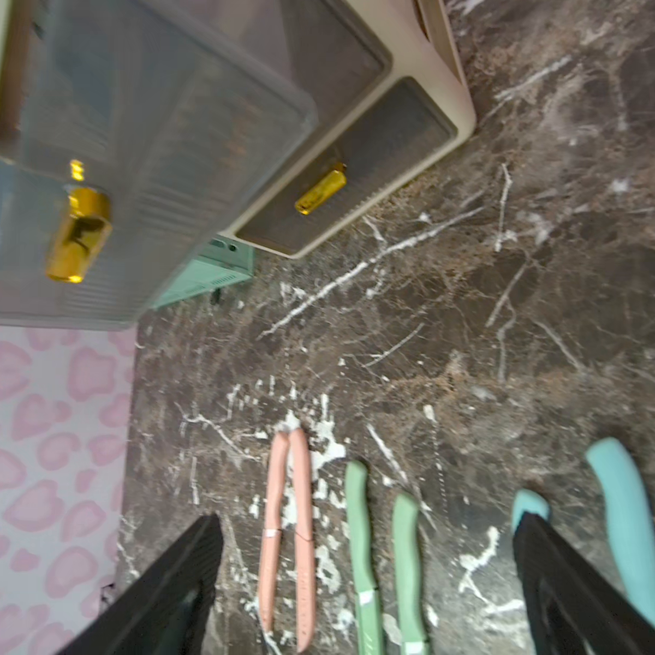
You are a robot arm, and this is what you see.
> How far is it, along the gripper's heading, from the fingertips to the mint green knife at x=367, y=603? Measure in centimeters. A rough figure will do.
10 cm
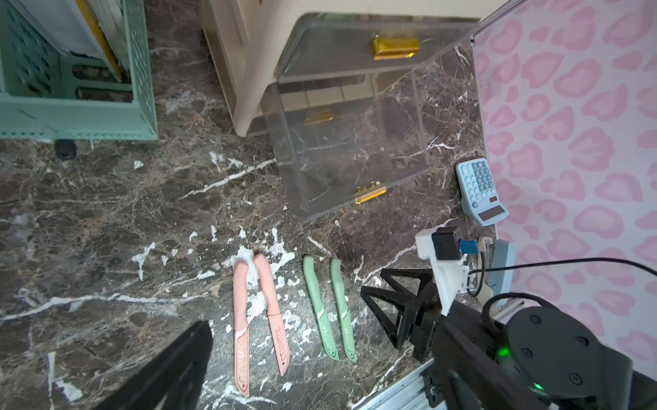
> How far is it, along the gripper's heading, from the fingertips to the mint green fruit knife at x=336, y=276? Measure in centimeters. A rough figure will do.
23 cm
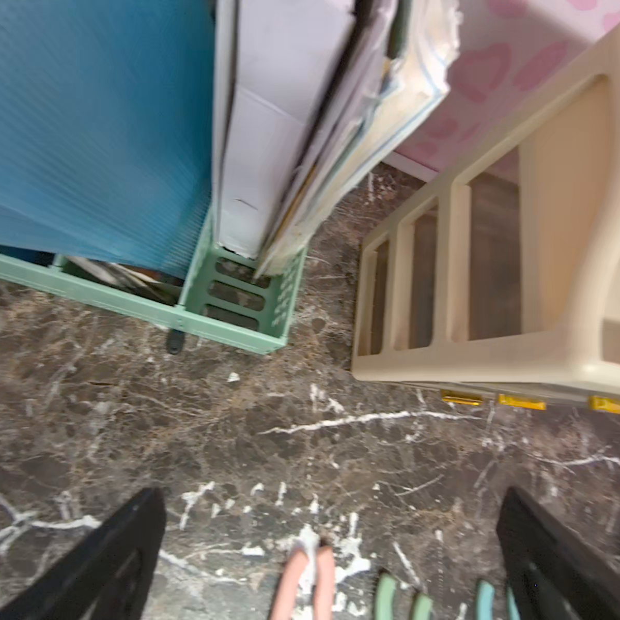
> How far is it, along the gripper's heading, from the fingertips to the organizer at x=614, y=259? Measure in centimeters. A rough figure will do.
8 cm
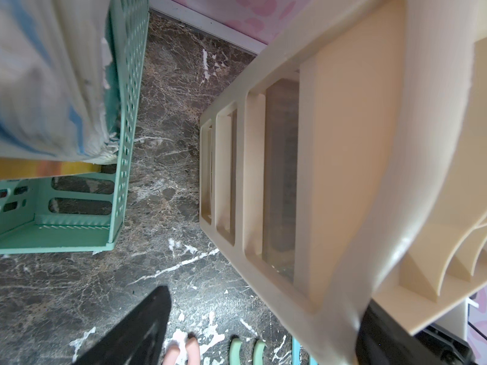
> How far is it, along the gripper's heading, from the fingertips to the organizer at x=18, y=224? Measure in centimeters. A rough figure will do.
9 cm
